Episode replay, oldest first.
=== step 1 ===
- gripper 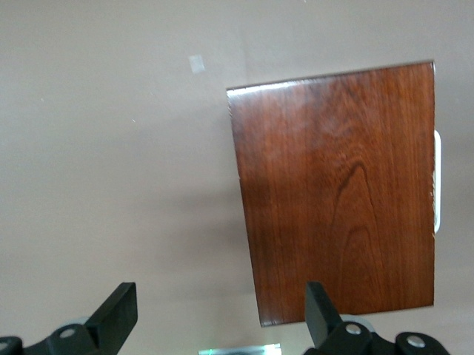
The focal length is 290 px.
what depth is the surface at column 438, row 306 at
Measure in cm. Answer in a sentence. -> The z-distance from the camera to the surface at column 438, row 306 is 64.6 cm.
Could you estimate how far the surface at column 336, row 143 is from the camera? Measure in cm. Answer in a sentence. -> The distance between the camera and the surface at column 336, row 143 comes out to 36.6 cm.
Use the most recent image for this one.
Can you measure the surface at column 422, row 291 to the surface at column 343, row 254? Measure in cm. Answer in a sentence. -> As the crow flies, the surface at column 422, row 291 to the surface at column 343, row 254 is 13.4 cm.
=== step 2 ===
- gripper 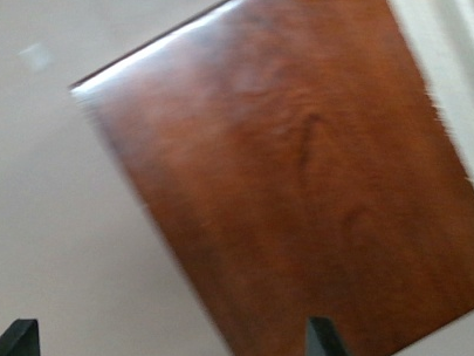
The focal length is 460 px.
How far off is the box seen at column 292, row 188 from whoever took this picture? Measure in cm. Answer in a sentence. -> The distance between the camera and the box seen at column 292, row 188 comes out to 38.3 cm.
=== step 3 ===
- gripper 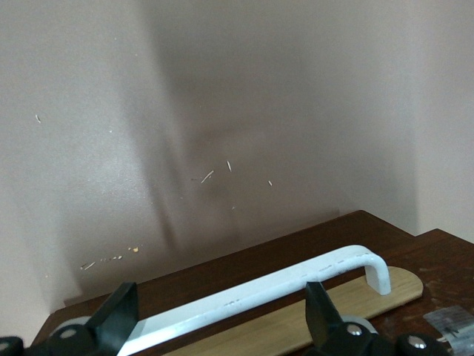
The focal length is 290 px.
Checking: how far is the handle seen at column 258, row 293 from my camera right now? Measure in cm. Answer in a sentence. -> The depth of the handle seen at column 258, row 293 is 16.2 cm.
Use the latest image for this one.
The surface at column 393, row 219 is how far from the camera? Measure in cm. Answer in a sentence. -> Relative to the camera, the surface at column 393, row 219 sits at a depth of 35.1 cm.
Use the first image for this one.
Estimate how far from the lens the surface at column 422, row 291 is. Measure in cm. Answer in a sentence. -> The surface at column 422, row 291 is at a depth of 41.0 cm.
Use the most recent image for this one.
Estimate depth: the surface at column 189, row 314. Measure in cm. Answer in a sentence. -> The image puts the surface at column 189, row 314 at a depth of 15.3 cm.
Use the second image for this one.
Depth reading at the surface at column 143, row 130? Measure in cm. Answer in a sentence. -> The range from the camera to the surface at column 143, row 130 is 35.8 cm.
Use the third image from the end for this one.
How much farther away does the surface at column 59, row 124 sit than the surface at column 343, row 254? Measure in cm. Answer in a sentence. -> Relative to the surface at column 343, row 254, the surface at column 59, row 124 is further back by 17.0 cm.
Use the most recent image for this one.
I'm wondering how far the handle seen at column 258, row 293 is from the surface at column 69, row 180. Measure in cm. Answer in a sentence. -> The actual distance between the surface at column 69, row 180 and the handle seen at column 258, row 293 is close to 20.0 cm.
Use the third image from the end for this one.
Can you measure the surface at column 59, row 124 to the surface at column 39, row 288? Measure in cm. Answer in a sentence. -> In the real scene, the surface at column 59, row 124 and the surface at column 39, row 288 are separated by 37.7 cm, point to point.
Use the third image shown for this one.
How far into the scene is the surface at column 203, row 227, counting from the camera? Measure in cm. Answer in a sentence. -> The surface at column 203, row 227 is at a depth of 29.6 cm.
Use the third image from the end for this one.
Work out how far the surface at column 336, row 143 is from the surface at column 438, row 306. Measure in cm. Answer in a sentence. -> The distance of the surface at column 336, row 143 from the surface at column 438, row 306 is about 54.4 cm.
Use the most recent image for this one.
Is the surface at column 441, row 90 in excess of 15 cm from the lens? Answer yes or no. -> yes
